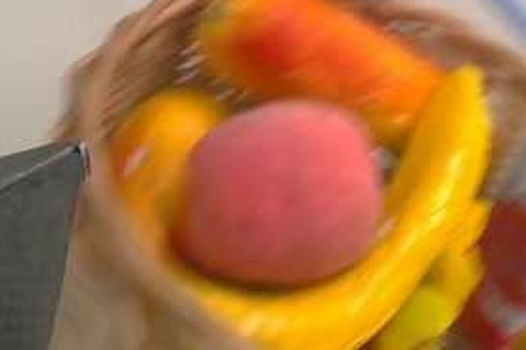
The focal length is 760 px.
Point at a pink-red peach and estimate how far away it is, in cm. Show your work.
Position in the image: (284, 207)
Edges: (186, 194), (379, 194)
Size in pixels = 379 - 186 = 193 px
Physical size ≈ 5.7 cm
Distance from the camera = focal length × physical size / size in pixels = 760 × 5.7 / 193 = 22.4 cm
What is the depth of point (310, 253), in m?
0.209
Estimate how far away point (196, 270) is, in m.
0.210
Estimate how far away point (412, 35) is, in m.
0.313
